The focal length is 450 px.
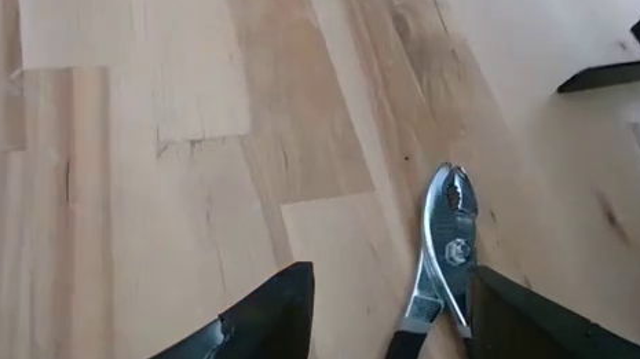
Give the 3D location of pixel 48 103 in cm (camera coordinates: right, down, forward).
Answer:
(-10.6, -3.0, 18.3)

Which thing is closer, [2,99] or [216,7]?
[2,99]

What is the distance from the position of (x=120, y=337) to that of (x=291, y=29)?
16.0cm

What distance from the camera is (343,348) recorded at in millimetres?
162

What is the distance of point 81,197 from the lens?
6.63 inches

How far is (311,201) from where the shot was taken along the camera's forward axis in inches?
7.37

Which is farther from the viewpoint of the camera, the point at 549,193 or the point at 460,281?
the point at 549,193

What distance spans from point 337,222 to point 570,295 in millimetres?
113

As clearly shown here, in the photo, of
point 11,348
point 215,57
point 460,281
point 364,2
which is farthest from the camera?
point 364,2

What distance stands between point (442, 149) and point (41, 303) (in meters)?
0.174

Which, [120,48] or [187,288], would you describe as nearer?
[187,288]

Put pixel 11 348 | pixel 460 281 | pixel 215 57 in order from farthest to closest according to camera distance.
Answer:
pixel 215 57 > pixel 460 281 > pixel 11 348

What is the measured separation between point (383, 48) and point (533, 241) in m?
0.124

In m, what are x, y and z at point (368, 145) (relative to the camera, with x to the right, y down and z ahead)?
(0.023, -0.016, 0.207)

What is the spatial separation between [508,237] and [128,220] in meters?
0.162

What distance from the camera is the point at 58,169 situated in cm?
17.2

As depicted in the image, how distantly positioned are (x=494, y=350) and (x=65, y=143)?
168 millimetres

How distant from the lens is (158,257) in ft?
0.537

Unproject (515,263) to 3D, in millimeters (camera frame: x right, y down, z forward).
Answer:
(89, 38, 194)

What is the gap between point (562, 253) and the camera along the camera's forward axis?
20.2 centimetres

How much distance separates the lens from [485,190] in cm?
20.9

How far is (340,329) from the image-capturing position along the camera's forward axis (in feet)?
0.540

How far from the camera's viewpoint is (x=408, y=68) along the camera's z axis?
0.234m
